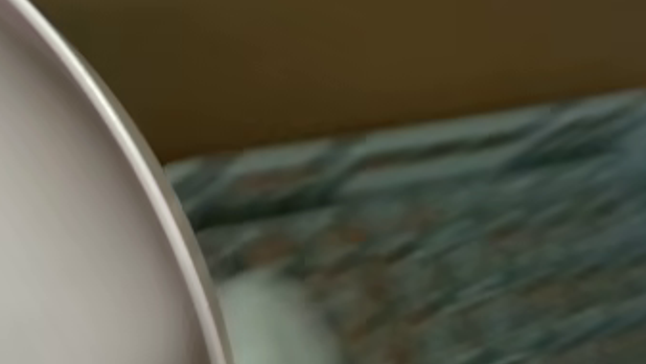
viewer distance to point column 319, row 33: 45.3 centimetres
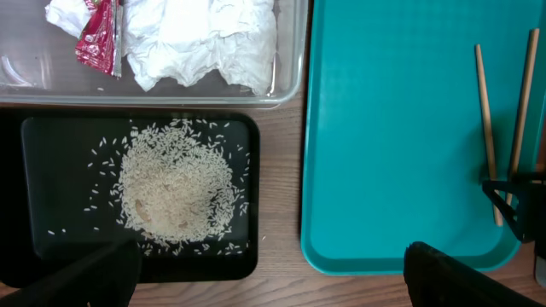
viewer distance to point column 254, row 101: 31.5 centimetres
